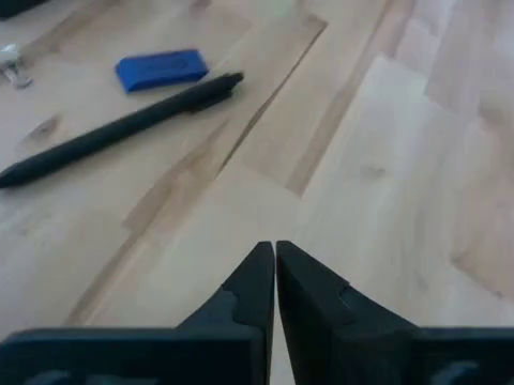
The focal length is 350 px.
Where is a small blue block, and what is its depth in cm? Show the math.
Pixel: (161, 70)
Edge pixels: (118, 77), (203, 61)
Size in pixels = √((203 - 118)² + (77 - 61)²) = 86 px
True size ≈ 5.0 cm
Distance = focal length × true size / size in pixels = 350 × 5.0 / 86 = 20.3 cm
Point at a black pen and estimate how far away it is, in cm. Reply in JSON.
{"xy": [117, 131], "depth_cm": 17.0}
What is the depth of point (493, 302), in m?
0.178
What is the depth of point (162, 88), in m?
0.196
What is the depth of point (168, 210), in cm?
15.9
